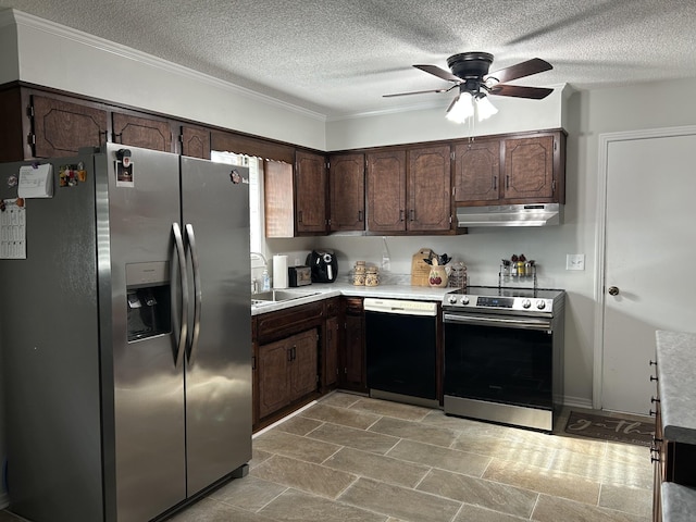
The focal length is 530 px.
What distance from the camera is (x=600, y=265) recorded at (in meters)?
4.02

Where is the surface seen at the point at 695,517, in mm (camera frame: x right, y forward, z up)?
(790, 1205, -582)

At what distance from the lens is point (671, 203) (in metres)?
3.80

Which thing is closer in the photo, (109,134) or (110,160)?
(110,160)

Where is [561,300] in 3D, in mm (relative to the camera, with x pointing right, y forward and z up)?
(1626, 4031, -302)

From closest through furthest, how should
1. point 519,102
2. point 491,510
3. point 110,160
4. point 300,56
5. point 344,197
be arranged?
point 110,160, point 491,510, point 300,56, point 519,102, point 344,197

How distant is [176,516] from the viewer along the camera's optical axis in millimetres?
2660

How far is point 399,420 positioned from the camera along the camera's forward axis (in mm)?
3922

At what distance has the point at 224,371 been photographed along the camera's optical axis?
2.87 metres

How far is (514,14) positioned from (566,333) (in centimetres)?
257

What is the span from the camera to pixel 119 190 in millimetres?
2270

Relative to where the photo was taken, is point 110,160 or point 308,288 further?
point 308,288

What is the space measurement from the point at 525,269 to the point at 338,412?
1861 mm

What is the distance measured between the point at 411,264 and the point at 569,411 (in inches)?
68.9

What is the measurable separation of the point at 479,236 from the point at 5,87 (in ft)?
11.2

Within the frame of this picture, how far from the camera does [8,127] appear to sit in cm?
260

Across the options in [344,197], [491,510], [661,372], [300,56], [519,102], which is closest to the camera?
[661,372]

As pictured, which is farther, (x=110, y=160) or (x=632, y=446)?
(x=632, y=446)

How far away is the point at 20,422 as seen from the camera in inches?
103

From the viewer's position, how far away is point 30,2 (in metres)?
2.40

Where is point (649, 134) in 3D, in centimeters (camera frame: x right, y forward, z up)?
(218, 383, 92)

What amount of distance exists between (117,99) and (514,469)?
3130mm

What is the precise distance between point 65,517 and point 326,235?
3021 millimetres
